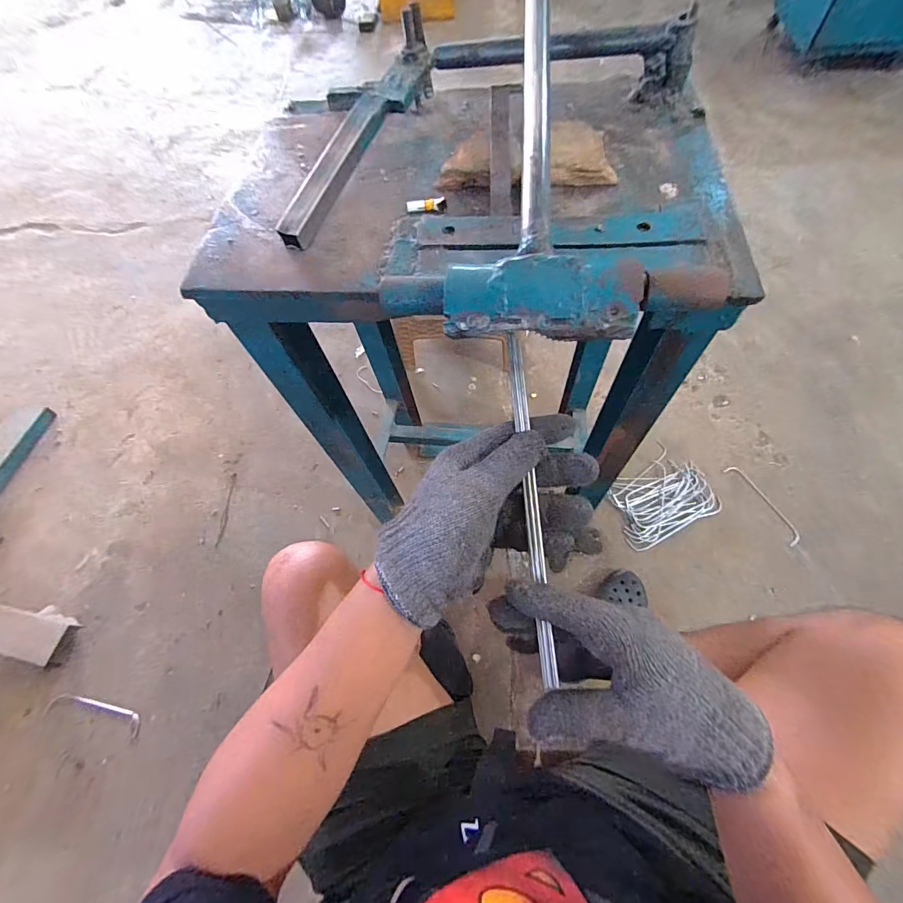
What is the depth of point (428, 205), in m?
0.337
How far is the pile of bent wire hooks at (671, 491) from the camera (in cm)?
95.6
